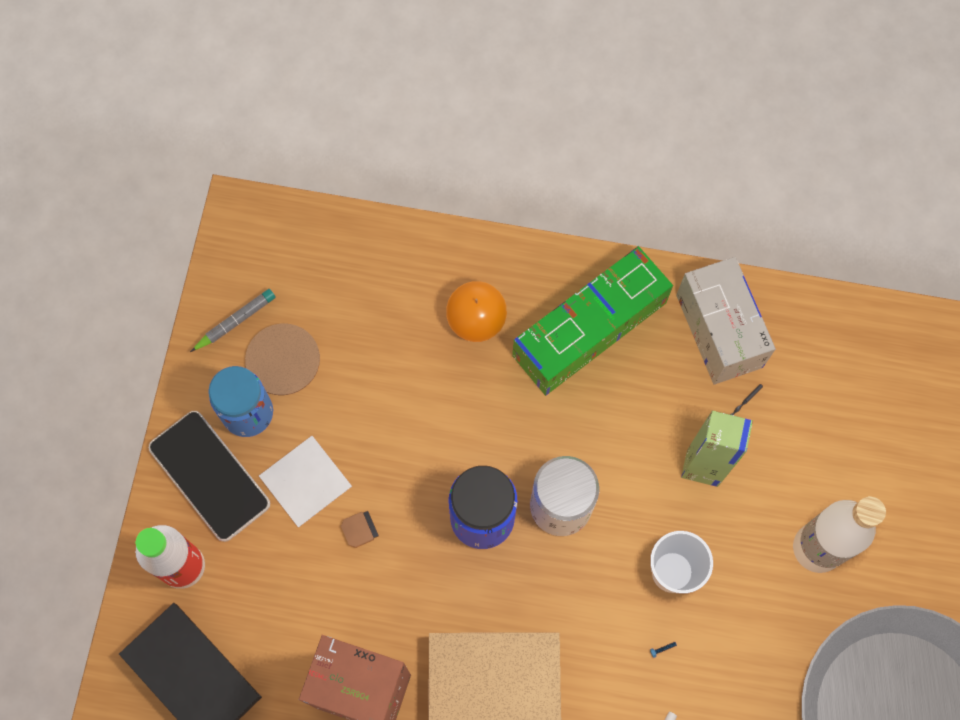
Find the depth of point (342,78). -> 8.7 feet
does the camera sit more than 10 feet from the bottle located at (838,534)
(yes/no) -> No
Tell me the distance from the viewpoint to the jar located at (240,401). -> 5.2 feet
